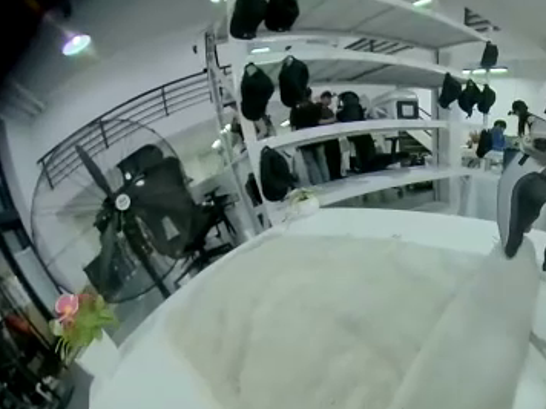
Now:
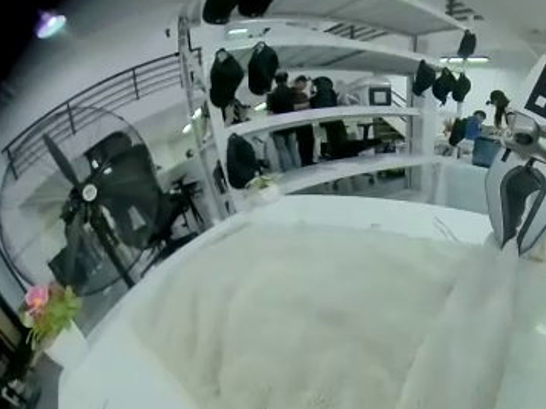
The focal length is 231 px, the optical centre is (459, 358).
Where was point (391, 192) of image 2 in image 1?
[419, 204]
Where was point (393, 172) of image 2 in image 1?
[421, 185]
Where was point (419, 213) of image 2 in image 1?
[472, 229]
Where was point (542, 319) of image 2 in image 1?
out of view
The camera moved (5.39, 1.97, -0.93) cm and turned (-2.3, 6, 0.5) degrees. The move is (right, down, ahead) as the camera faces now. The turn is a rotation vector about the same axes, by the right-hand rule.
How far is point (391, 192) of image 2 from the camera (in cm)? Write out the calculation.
Match in image 1: (419, 204)
Lens distortion: too large to triangulate
Depth by eye ≈ 218.3 cm
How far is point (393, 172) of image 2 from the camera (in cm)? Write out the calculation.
Match in image 1: (421, 185)
Lens distortion: too large to triangulate
Depth by eye ≈ 217.3 cm
